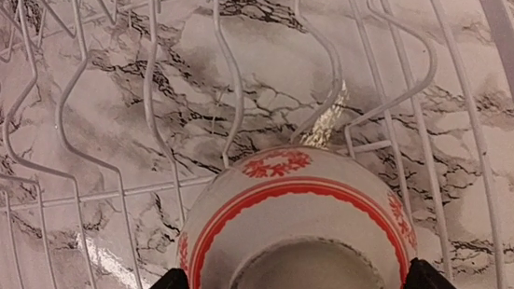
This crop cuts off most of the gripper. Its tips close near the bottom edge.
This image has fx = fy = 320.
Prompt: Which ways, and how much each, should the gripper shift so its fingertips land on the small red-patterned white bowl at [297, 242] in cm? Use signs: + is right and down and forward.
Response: (0.1, -1.7, 0.4)

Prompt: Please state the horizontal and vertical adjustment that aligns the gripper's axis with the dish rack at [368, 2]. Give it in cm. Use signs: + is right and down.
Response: (5.1, -7.3)

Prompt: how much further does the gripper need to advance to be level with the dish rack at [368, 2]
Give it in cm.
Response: 15.4

